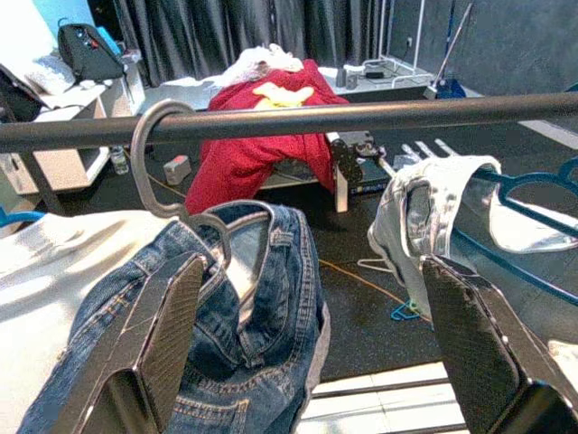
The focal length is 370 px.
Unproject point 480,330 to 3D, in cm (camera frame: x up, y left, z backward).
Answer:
(-2.5, -4.2, -8.0)

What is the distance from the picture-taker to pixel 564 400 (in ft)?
0.214

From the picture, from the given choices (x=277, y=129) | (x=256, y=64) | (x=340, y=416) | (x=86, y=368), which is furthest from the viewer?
(x=256, y=64)

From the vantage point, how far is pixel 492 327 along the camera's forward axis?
0.251 feet

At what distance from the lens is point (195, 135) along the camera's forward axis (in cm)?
22.0

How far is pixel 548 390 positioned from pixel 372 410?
100.5cm

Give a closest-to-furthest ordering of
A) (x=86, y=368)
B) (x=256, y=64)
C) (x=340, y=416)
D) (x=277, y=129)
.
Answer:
1. (x=86, y=368)
2. (x=277, y=129)
3. (x=340, y=416)
4. (x=256, y=64)

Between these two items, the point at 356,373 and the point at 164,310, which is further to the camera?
the point at 356,373

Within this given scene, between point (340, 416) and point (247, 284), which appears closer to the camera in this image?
point (247, 284)

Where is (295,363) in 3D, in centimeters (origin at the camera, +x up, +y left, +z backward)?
(-12.0, -0.5, -30.2)

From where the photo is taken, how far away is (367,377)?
99.5 cm

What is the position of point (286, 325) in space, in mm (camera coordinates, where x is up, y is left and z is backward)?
(-89, 3, -302)

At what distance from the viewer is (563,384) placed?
64 millimetres

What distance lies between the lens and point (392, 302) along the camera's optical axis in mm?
1161

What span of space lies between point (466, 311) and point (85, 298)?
0.200 m

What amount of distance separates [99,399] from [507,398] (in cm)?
7.5

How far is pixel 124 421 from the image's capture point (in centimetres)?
7.0

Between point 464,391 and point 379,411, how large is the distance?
98.7 cm

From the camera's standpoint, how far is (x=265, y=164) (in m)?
1.197

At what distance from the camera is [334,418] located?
3.056ft

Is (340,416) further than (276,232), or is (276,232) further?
(340,416)

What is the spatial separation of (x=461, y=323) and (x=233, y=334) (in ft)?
0.693

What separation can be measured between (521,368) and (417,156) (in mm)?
1833
